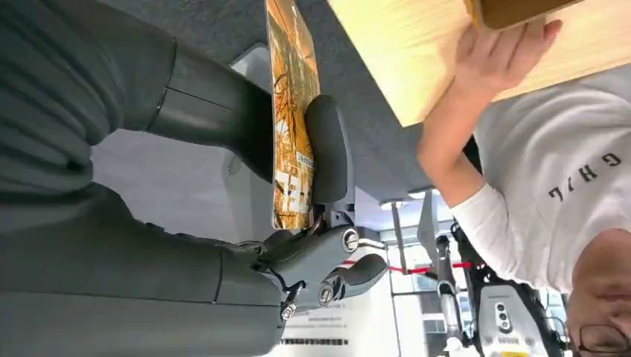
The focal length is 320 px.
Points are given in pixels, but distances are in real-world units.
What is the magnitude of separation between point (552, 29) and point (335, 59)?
1.225 metres

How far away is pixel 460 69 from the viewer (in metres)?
0.420

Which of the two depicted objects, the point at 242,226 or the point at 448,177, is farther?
the point at 242,226

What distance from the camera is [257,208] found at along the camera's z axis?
120.5cm

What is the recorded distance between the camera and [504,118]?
751 mm

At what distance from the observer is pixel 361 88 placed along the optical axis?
1737 mm

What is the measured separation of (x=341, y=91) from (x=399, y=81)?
129.8cm

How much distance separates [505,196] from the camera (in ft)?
2.280

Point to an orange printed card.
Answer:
(291, 119)

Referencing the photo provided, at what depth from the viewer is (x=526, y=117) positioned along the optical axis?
0.710m

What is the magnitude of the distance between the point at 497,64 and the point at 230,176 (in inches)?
43.67

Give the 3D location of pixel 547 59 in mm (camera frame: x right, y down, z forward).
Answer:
(337, -177, 465)

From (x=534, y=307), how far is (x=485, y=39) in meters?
1.607

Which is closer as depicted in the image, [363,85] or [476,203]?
[476,203]

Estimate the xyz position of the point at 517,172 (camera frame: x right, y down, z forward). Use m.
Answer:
(0.432, -0.017, 0.685)

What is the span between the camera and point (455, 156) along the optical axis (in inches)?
24.12

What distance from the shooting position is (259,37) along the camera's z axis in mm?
1335

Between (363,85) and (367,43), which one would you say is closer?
(367,43)
